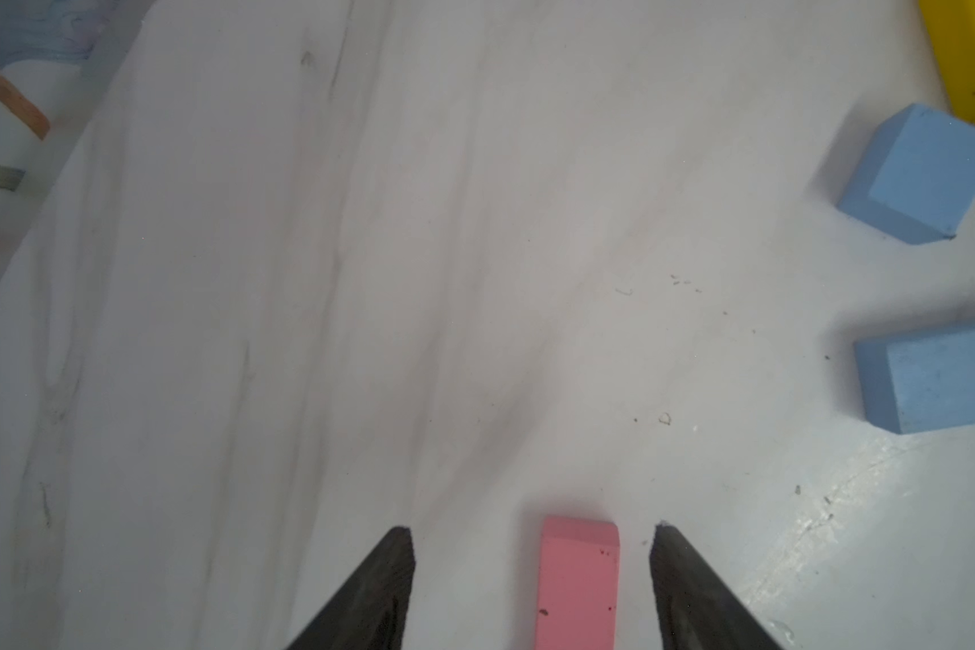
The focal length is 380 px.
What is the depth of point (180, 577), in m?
0.176
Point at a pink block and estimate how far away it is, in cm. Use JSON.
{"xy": [577, 597], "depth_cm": 13.8}
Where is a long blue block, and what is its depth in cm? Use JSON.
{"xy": [967, 369], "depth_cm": 11.8}
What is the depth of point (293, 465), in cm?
16.7
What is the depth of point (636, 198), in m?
0.144
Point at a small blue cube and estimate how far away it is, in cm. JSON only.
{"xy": [921, 174], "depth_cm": 11.9}
